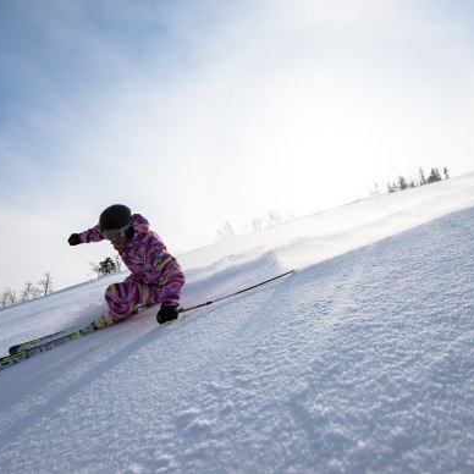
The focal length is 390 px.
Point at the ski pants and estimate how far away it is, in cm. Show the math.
Location: (142, 295)
Edge pixels: (106, 302), (182, 285)
Size in pixels = sqrt((182 - 106)^2 + (302 - 285)^2) = 78 px
Actual size: about 57.9 cm
Depth = focal length * actual size / size in pixels = 390 * 57.9 / 78 = 289.5 cm
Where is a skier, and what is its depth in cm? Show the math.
Location: (141, 264)
Edge pixels: (109, 207), (163, 323)
Size in pixels = sqrt((163 - 109)^2 + (323 - 207)^2) = 128 px
Actual size: about 98.7 cm
Depth = focal length * actual size / size in pixels = 390 * 98.7 / 128 = 300.7 cm
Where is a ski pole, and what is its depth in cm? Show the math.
Location: (235, 292)
Edge pixels: (178, 313), (295, 270)
Size in pixels = sqrt((295 - 178)^2 + (313 - 270)^2) = 125 px
Actual size: about 81.1 cm
Depth = focal length * actual size / size in pixels = 390 * 81.1 / 125 = 253.0 cm
